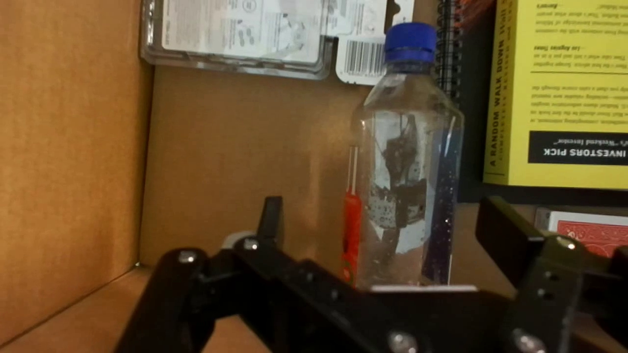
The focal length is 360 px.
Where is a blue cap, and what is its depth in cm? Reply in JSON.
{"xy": [410, 37], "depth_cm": 20.6}
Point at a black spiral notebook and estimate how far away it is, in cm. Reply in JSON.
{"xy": [467, 15], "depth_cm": 24.5}
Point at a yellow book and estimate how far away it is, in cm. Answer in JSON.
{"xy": [557, 131], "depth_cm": 21.8}
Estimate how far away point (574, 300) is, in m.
0.085
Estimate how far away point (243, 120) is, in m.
0.260
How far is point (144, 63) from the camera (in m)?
0.247
